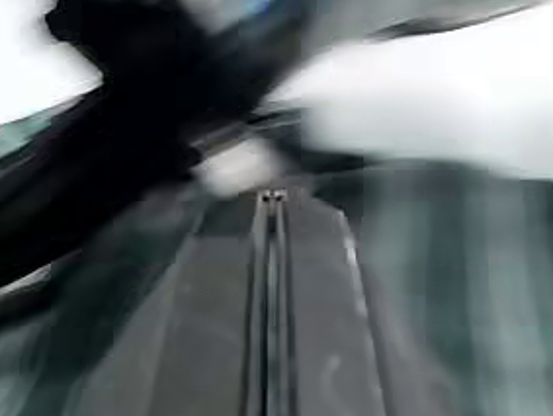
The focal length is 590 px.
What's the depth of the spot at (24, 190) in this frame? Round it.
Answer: 0.19 meters.
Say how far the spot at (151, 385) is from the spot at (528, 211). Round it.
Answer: 0.21 meters.
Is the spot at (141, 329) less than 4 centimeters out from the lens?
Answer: No.
